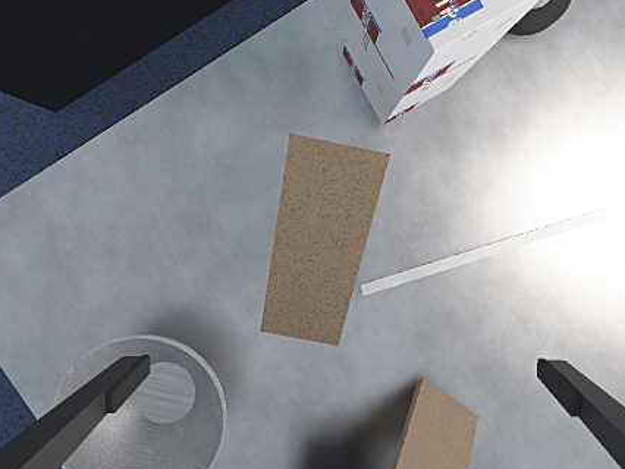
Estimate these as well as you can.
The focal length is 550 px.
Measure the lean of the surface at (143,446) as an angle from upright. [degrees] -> About 35 deg
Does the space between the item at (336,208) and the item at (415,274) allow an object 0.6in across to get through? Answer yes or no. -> No
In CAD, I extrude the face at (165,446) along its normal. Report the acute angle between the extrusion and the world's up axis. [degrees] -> About 54 deg
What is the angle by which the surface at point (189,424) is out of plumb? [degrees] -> About 38 deg
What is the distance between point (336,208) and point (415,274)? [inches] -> About 5.2in
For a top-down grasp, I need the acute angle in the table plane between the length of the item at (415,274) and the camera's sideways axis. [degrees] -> About 17 deg
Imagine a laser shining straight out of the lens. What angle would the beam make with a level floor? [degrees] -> About 88 deg
